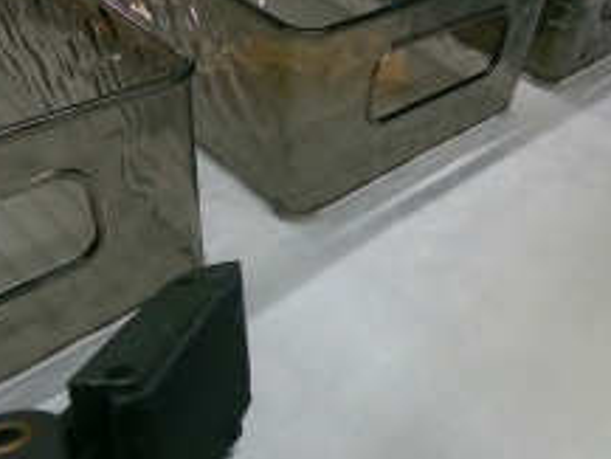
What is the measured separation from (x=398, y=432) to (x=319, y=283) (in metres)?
0.06

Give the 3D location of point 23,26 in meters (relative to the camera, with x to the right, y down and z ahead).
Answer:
(-0.105, -0.076, 0.254)

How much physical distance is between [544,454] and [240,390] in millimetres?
114

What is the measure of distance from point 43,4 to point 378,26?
0.380 ft

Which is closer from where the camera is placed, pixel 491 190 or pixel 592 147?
pixel 491 190

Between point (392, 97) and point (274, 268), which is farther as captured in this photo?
point (392, 97)

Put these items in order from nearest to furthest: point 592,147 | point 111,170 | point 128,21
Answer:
1. point 111,170
2. point 128,21
3. point 592,147

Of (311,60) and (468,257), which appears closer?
(311,60)

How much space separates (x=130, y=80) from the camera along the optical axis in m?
0.20

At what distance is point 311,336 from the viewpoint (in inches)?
7.82

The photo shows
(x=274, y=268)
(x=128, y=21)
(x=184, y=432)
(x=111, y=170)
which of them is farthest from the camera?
(x=274, y=268)

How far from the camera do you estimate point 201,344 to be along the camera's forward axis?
8.2 cm

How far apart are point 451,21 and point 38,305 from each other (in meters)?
0.17

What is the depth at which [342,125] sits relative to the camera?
0.22 meters

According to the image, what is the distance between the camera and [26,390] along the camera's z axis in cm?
18.1

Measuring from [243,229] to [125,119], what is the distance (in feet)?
0.27

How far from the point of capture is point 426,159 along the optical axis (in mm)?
272

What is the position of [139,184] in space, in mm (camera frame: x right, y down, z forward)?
(-43, -12, 172)

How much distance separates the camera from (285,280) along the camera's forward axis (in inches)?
8.53

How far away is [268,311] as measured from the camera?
0.676 ft

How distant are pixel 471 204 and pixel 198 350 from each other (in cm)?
19.2

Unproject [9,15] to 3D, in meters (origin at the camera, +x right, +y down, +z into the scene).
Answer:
(-0.112, -0.082, 0.260)

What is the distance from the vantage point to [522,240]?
0.24 meters
